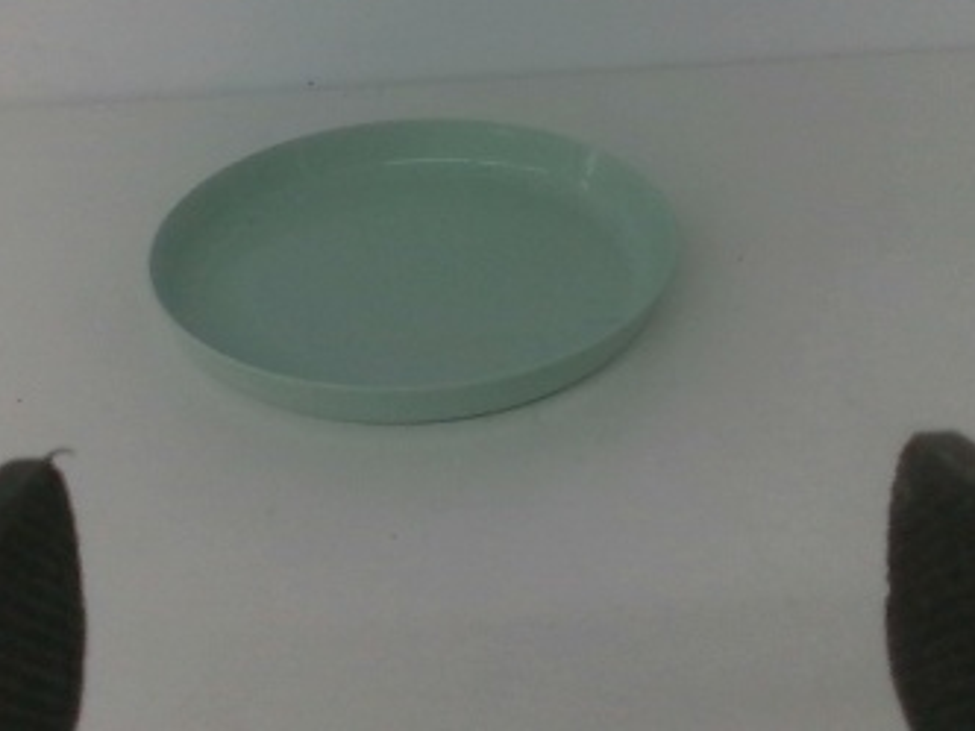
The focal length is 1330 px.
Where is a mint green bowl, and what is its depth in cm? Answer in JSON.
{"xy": [412, 265], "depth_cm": 48.3}
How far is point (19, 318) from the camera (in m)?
0.467
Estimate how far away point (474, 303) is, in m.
0.458
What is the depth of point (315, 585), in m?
0.349
